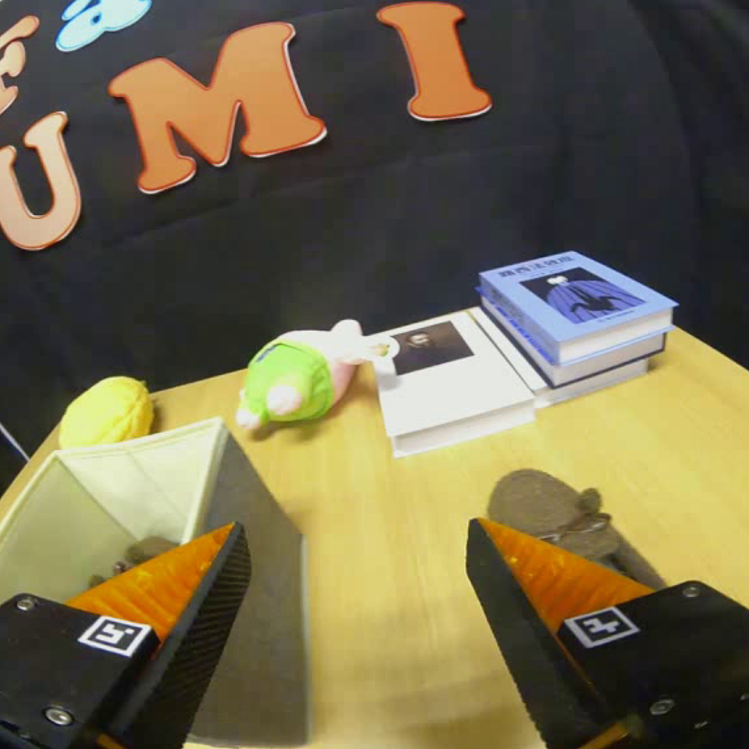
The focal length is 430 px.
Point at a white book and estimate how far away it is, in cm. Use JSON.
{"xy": [457, 398], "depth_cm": 46.3}
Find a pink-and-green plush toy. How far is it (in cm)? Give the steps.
Position in the image: (299, 371)
Edge pixels: (244, 387), (392, 355)
Span in pixels = √((392 − 244)² + (387 − 355)²) = 151 px
Actual span ≈ 18.3 cm
Depth = focal length × actual span ÷ span in pixels = 430 × 18.3 ÷ 151 = 52.1 cm
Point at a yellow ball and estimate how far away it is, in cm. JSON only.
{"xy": [108, 417], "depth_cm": 56.1}
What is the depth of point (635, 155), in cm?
66.3
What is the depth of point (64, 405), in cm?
89.6
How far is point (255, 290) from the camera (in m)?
0.79
